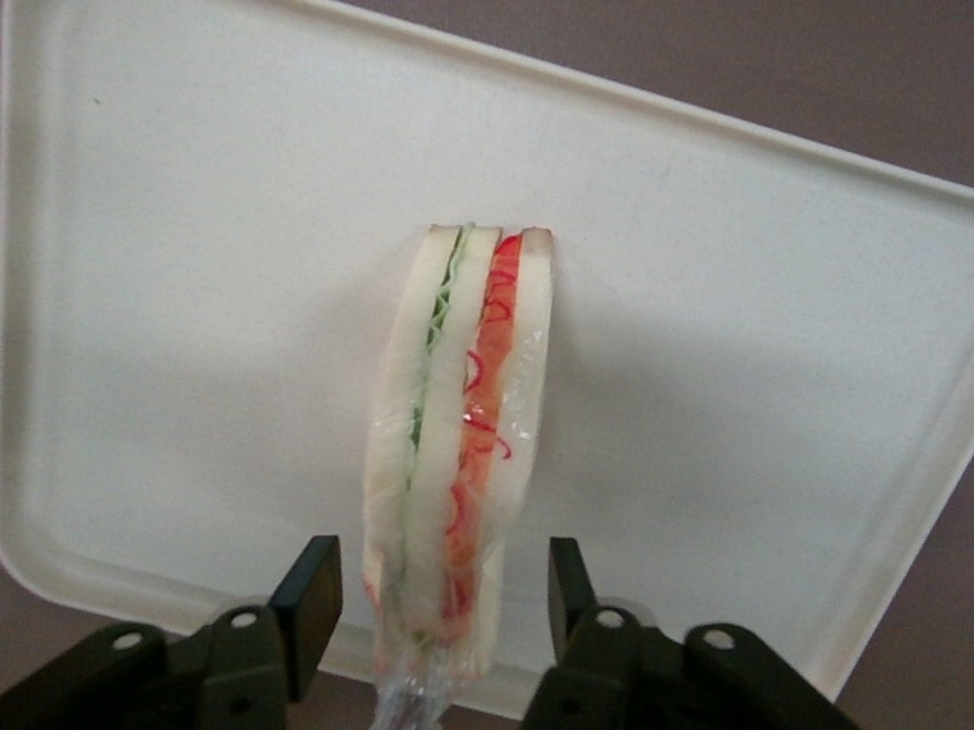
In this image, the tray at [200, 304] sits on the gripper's left.
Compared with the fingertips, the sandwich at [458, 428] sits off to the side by 0.4 cm right.
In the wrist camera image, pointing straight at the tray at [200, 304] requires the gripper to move up.
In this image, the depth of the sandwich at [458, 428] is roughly 15.7 cm.
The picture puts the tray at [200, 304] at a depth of 23.3 cm.
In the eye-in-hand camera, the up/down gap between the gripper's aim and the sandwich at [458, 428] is 3.8 cm up.
